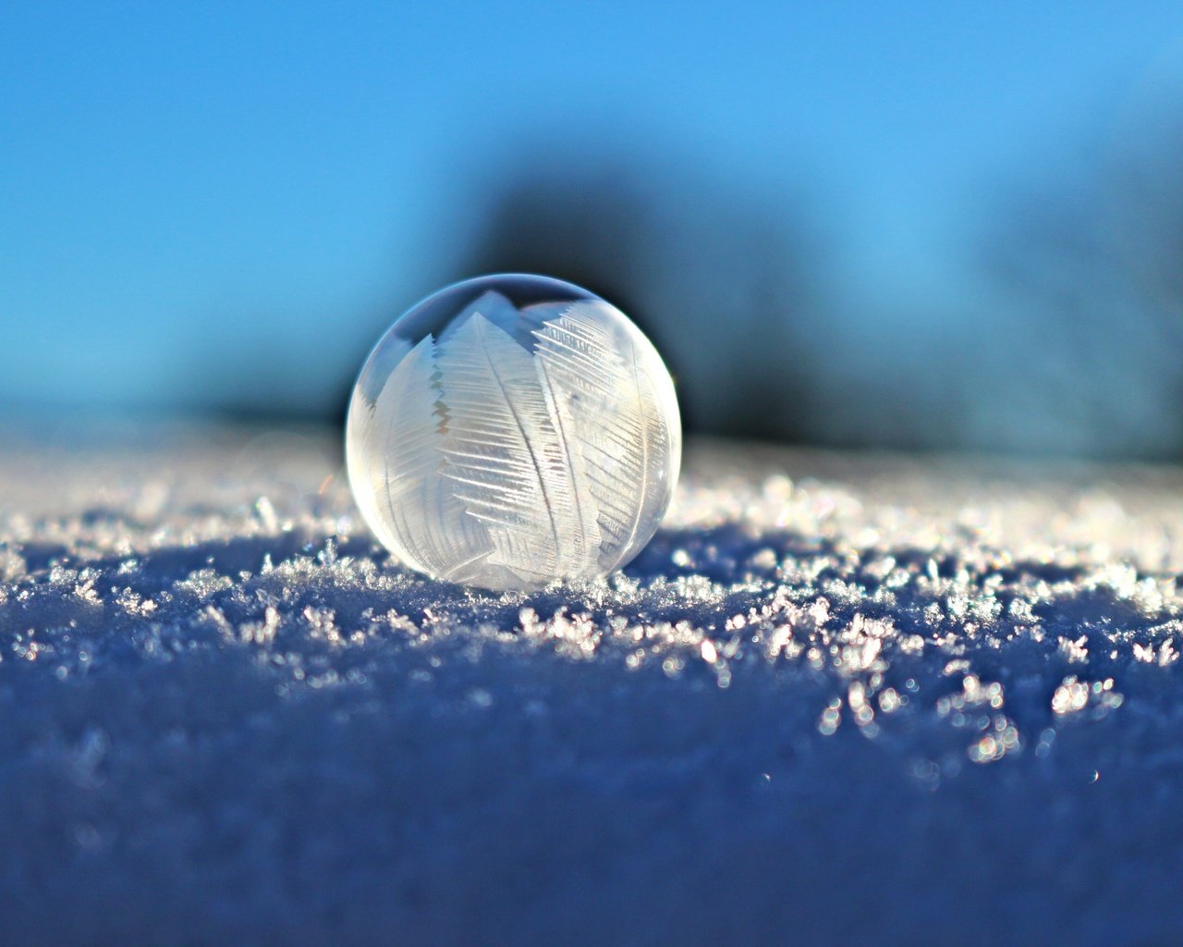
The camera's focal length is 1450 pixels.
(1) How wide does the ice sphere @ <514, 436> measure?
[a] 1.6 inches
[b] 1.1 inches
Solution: [a]
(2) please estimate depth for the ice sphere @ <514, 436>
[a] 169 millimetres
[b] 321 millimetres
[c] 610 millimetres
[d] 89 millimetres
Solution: [a]
